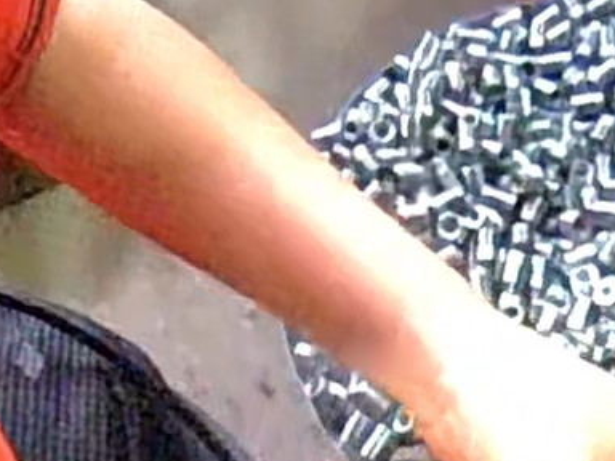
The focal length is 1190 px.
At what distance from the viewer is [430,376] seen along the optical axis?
360 millimetres

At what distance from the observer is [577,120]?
2.437 feet

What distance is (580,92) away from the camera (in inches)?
29.48

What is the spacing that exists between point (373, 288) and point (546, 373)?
57mm

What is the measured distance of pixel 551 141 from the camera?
737 millimetres

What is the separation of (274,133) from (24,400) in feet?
0.510

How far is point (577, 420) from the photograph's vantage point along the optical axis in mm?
339

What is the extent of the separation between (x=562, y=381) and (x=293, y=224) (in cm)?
9.6

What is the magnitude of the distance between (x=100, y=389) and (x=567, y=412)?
20.6 centimetres

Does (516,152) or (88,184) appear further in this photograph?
(516,152)

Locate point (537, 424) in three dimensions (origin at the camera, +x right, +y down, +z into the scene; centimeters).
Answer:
(6.5, 5.5, 34.1)

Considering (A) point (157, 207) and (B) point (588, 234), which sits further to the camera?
(B) point (588, 234)

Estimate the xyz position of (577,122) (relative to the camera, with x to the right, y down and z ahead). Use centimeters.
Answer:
(16.8, -6.8, 74.1)

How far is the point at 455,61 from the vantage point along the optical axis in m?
0.743

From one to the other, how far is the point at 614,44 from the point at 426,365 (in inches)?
17.74

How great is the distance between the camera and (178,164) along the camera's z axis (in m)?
0.392

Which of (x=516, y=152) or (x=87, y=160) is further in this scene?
(x=516, y=152)

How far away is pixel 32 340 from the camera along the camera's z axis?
18.58 inches

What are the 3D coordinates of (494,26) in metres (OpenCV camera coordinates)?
(0.123, -0.134, 0.777)

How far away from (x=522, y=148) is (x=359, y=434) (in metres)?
0.212

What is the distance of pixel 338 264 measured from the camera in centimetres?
37.4
